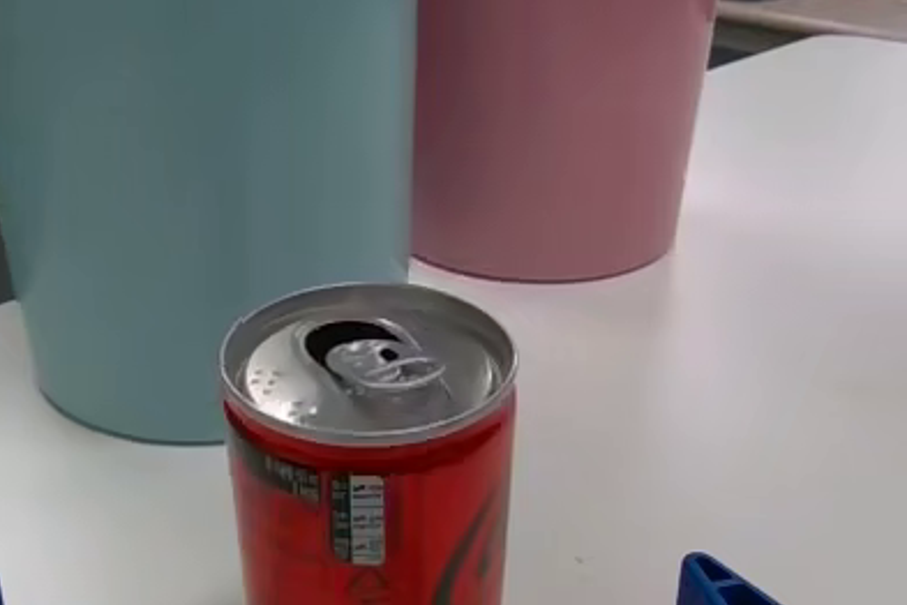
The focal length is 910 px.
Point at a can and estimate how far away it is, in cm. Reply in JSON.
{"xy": [370, 469], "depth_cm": 14.2}
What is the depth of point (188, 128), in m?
0.252
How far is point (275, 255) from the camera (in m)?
0.279
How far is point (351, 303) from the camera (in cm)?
18.0
